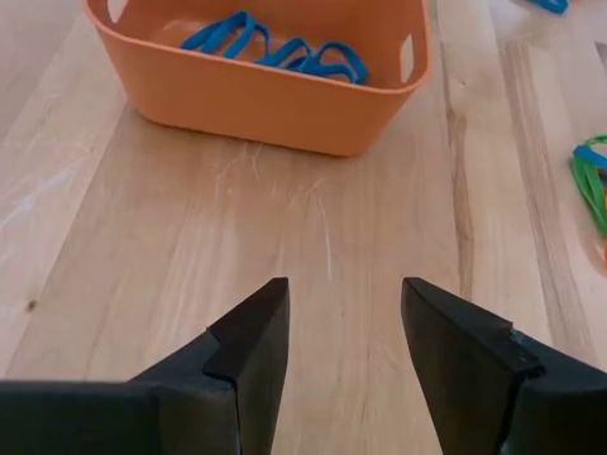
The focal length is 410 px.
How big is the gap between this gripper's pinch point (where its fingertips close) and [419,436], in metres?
0.10

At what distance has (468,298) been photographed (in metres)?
0.20

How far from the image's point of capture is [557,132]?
0.28 meters

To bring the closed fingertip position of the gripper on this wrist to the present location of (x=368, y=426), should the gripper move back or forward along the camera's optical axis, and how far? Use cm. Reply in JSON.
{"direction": "forward", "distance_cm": 5.6}

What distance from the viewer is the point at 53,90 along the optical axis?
217 millimetres

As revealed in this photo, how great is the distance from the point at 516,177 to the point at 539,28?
171 millimetres

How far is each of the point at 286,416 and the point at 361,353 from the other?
0.04 meters

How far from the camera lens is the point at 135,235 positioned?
187 mm

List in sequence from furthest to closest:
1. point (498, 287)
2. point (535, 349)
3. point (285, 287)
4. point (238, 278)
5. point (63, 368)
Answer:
point (498, 287) > point (238, 278) > point (63, 368) > point (285, 287) > point (535, 349)

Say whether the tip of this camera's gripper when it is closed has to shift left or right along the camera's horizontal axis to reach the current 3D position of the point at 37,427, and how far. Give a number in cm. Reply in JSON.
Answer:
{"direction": "left", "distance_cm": 3.5}

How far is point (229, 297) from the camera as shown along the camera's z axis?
18.1cm

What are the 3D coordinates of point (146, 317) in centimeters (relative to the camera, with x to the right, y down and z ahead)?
(-6.5, 3.8, 17.0)

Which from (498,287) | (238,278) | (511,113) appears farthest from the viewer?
(511,113)

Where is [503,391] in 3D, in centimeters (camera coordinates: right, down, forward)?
(3.0, 2.4, 6.0)

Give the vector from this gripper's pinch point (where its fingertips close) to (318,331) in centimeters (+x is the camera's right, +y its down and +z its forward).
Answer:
(-0.5, 2.6, 7.1)

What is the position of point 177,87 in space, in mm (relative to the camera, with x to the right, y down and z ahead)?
(-55, -62, 181)

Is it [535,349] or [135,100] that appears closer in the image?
[535,349]

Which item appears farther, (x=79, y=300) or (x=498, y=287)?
(x=498, y=287)

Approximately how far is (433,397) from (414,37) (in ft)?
0.62

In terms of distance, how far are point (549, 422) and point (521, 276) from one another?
18.3 centimetres

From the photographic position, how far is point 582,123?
0.28m

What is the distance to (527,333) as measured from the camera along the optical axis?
19.9 centimetres

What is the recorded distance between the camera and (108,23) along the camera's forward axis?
179 millimetres

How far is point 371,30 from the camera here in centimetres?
23.5

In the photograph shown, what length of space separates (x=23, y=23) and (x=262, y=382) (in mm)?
267

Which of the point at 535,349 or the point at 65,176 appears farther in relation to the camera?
the point at 65,176

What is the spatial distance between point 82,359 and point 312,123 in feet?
0.46
